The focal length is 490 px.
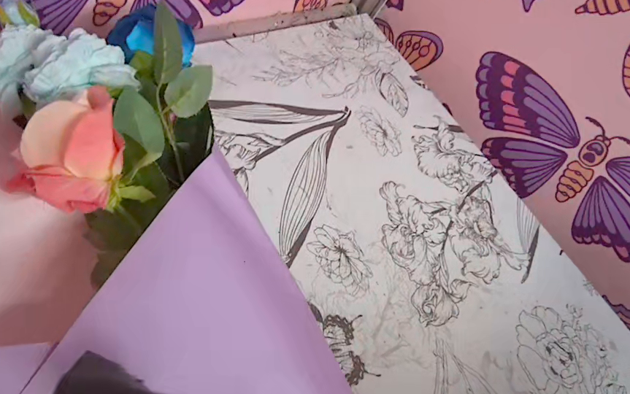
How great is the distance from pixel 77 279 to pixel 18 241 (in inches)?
1.72

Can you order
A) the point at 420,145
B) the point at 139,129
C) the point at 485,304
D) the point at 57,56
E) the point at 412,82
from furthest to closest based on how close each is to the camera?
1. the point at 412,82
2. the point at 420,145
3. the point at 485,304
4. the point at 139,129
5. the point at 57,56

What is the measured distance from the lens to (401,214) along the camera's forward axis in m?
0.506

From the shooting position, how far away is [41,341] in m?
0.279

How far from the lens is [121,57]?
33.2 cm

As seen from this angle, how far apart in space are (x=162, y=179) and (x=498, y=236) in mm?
393

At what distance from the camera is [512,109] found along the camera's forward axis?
0.665 meters

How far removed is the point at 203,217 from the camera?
0.990ft

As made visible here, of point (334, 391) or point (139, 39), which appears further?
point (139, 39)

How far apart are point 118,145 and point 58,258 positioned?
8.3 cm

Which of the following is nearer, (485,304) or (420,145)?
(485,304)

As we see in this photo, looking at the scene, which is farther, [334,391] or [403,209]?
[403,209]

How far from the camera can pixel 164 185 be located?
0.318m

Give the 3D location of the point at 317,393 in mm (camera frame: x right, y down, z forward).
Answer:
(-1, 109, 297)

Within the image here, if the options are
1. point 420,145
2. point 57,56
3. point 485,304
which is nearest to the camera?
point 57,56

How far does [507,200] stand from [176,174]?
0.426m

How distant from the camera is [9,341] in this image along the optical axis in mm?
269

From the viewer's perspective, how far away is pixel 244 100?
18.75 inches

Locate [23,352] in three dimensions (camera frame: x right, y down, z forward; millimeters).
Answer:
(-150, 74, 235)

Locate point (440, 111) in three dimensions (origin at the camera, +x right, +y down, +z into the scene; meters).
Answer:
(0.152, -0.101, 0.646)

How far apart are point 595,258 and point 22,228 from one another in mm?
646

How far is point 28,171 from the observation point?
271mm

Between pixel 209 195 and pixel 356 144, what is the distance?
0.813 feet
